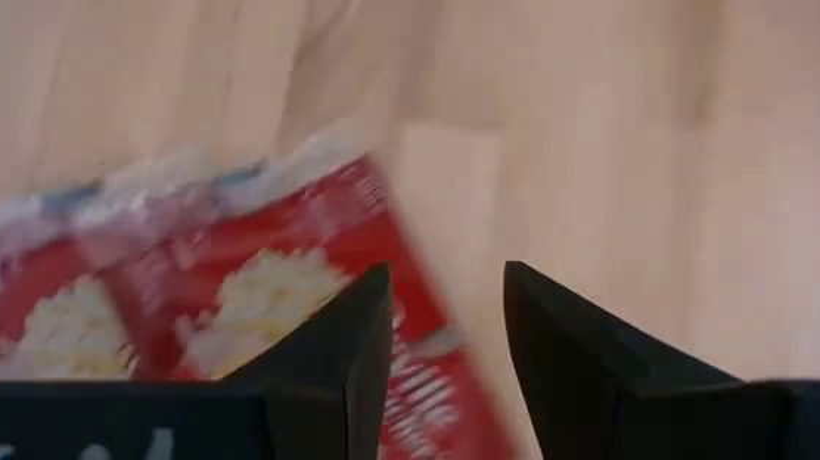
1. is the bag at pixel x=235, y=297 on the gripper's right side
no
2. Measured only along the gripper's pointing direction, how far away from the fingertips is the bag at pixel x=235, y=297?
The forward distance from the fingertips along the approach axis to the bag at pixel x=235, y=297 is 5.7cm.
